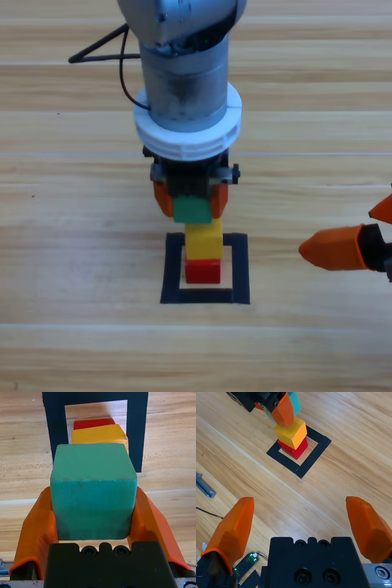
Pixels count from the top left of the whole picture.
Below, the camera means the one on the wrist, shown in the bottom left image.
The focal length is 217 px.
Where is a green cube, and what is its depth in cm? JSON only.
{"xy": [93, 490], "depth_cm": 10.1}
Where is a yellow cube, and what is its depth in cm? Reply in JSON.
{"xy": [99, 433], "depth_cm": 16.6}
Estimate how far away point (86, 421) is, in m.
0.216
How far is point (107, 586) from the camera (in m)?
0.064
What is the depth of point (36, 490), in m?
0.265
